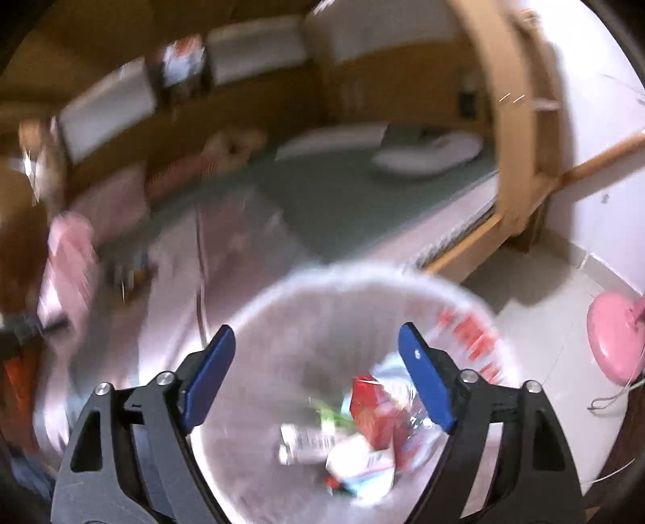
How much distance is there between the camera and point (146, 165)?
1183 mm

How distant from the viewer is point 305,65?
1334 mm

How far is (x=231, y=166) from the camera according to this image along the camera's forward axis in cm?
107.3

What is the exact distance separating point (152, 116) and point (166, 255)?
1.28m

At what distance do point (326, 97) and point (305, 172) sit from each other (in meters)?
1.12

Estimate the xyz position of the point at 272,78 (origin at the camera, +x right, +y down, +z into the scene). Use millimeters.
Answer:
(-311, -1219, 1295)

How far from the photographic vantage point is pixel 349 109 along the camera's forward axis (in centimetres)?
137.7

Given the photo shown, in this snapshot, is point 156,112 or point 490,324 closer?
point 490,324

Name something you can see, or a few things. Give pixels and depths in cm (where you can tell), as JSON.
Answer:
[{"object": "bin", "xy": [476, 310], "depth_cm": 19.1}, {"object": "red box", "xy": [373, 407]}]

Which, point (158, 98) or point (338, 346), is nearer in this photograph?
point (338, 346)

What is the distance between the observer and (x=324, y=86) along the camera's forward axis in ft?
4.72

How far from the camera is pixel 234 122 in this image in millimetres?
1336

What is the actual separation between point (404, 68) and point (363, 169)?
2.320 feet

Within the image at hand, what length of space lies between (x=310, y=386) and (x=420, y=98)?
121.2 centimetres

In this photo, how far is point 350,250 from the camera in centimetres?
41.4

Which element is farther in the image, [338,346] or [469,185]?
[469,185]

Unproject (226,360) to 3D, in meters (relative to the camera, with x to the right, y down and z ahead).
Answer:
(-0.042, 0.044, 0.100)

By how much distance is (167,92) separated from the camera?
113.3 centimetres
